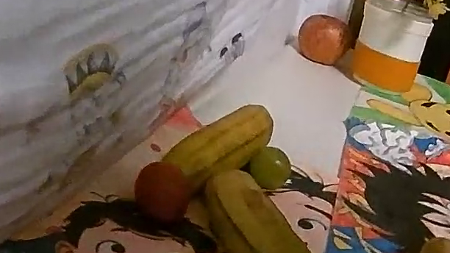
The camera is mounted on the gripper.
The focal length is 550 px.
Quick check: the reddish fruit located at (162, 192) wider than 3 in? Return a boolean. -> False
